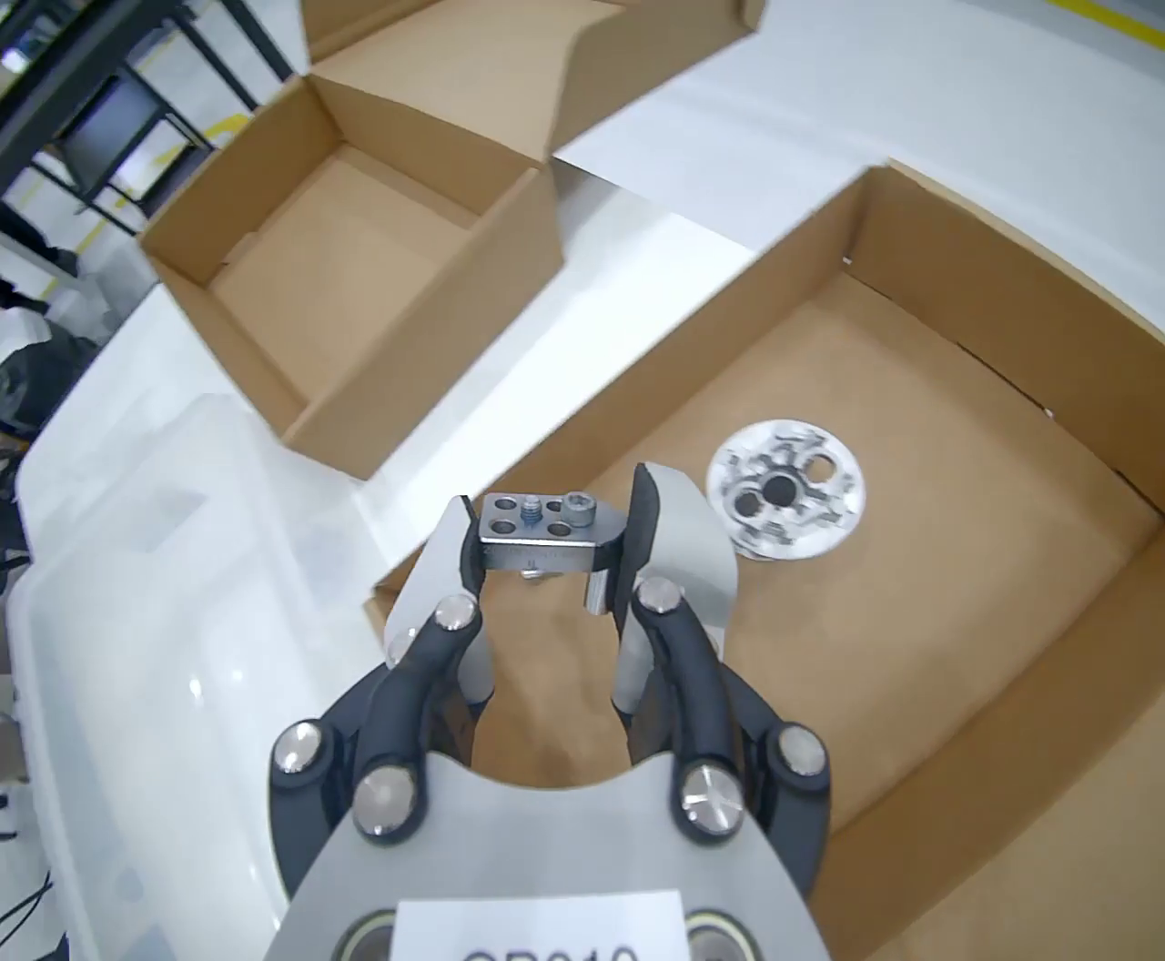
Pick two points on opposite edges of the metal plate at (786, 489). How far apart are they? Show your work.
True size: about 5.7 cm
Opposite edges: (754, 424), (819, 554)
Size in the image = sqrt((819 - 754)^2 + (554 - 424)^2) = 145 px
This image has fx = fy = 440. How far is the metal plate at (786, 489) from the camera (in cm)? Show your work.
Distance = focal length * true size / size in the image = 440 * 5.7 / 145 = 17.3 cm
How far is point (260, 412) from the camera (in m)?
0.254
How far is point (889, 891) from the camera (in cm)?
13.5
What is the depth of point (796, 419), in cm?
22.9
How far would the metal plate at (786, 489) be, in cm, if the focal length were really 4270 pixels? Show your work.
Distance = focal length * true size / size in the image = 4270 * 5.7 / 145 = 167.9 cm
